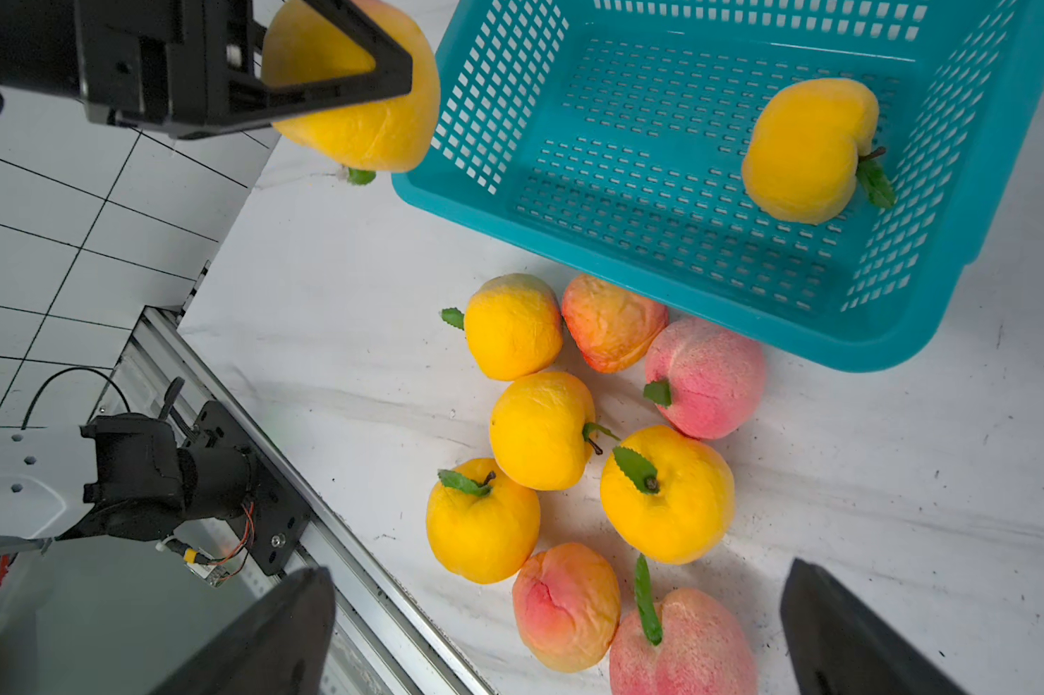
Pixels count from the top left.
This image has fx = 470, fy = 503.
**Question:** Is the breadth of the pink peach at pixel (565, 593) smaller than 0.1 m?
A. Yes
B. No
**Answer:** A

